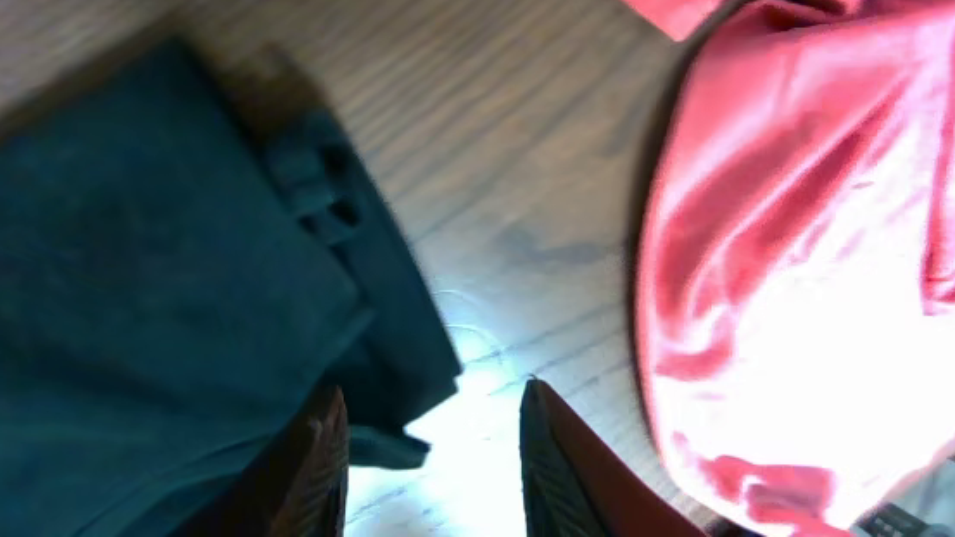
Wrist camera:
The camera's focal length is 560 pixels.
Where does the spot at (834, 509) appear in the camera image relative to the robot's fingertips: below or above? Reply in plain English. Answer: The spot at (834, 509) appears below the robot's fingertips in the camera image.
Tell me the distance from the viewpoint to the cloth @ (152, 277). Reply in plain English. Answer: The depth of the cloth @ (152, 277) is 17.9 cm.
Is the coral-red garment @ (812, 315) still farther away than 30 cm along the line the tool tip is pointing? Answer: No.
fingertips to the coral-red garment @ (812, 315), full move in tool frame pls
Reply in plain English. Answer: In the end effector's own frame, reaching the coral-red garment @ (812, 315) takes a move of 17.1 cm right, 7.0 cm down and 14.0 cm forward.
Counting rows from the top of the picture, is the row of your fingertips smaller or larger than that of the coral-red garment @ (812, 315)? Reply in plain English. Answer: The row number is larger for the fingertips.
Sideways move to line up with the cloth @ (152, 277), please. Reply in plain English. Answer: With respect to the gripper tips, the lateral displacement of the cloth @ (152, 277) is 8.9 cm left.
